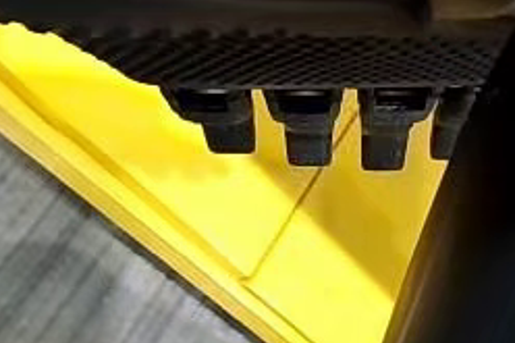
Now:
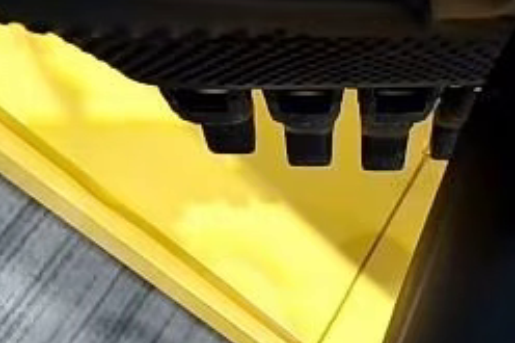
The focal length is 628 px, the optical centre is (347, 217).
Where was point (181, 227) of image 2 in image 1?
[127, 151]
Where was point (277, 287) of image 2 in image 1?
[220, 216]
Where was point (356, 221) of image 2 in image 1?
hidden
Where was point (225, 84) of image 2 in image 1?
on the gripper
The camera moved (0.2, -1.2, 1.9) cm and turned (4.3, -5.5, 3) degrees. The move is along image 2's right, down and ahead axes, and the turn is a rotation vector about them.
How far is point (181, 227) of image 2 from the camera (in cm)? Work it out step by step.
In image 1: (127, 151)
Lens distortion: small
Without the rotation = (127, 151) rotated by (-4.3, 5.5, -3) degrees = (192, 209)
Parallax in y = 209 - 227 = -18 px
Pixels from centre = 209 - 217 = -8 px
Depth = (focal length * move down - pixels from centre * move ahead) / parallax = (628 * (-1.2) - (-8) * 1.9) / (-18) = (-753.6 - (-15.2)) / (-18) = -738.4 / (-18) = 41.0 cm
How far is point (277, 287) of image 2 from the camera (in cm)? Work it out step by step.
In image 1: (220, 216)
Lens distortion: small
Without the rotation = (220, 216) rotated by (-4.3, 5.5, -3) degrees = (283, 268)
Parallax in y = 268 - 287 = -19 px
Pixels from centre = 268 - 217 = 51 px
Depth = (focal length * move down - pixels from centre * move ahead) / parallax = (628 * (-1.2) - 51 * 1.9) / (-19) = (-753.6 - 96.9) / (-19) = -850.5 / (-19) = 44.8 cm
